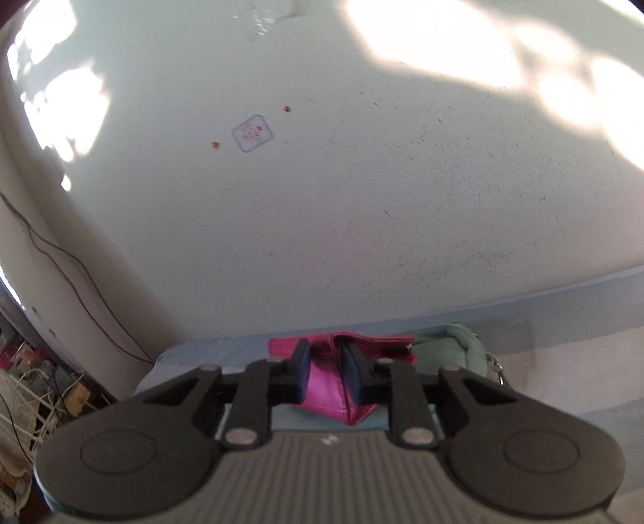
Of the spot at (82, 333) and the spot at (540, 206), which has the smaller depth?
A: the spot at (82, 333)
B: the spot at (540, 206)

B

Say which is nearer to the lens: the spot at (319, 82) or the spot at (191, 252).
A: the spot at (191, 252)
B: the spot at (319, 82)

B

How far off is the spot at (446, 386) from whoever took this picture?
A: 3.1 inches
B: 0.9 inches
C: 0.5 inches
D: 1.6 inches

A

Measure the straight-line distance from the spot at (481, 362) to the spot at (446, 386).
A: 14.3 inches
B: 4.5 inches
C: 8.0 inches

B

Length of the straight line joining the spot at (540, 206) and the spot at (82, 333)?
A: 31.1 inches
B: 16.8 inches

A

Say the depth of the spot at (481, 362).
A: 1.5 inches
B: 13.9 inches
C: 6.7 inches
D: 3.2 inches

C

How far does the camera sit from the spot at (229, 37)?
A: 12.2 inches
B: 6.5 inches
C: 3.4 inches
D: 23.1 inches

B

